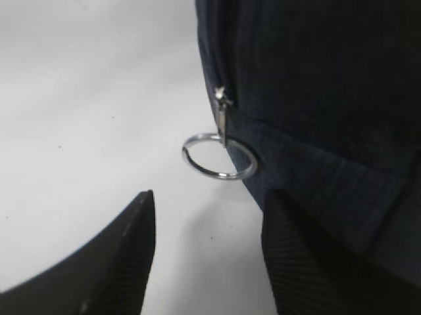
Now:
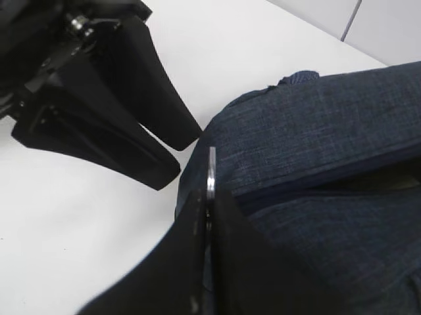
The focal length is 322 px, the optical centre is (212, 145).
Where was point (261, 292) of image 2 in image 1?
on the gripper
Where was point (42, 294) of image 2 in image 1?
[25, 206]
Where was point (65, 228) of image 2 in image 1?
[54, 126]
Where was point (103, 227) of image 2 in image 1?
[105, 120]
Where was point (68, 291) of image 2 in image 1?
[61, 200]
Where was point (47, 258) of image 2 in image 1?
[31, 163]
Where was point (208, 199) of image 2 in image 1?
on the gripper
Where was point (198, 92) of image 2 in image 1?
out of view
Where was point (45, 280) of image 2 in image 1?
[29, 189]
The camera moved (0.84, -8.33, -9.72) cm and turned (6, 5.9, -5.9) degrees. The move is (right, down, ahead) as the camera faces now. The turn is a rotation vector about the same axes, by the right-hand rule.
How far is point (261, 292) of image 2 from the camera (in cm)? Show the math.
Match in image 1: it moves with the camera, so can't triangulate
Depth ≈ 6.2 cm
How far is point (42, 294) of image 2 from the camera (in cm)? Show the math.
Match in image 1: (25, 206)
Lens distortion: small
Without the rotation = (25, 206) rotated by (-6, -5.9, 5.9) degrees = (-35, 224)
Parallax in x = -35 − 42 = -77 px
Pixels from centre = -35 − 212 = -247 px
Depth = (focal length × move right − pixels from centre × move ahead) / parallax = (322 × 0.84 − (-247) × (-9.72)) / (-77) = (270.48 − 2400.84) / (-77) = -2130.36 / (-77) = 27.7 cm
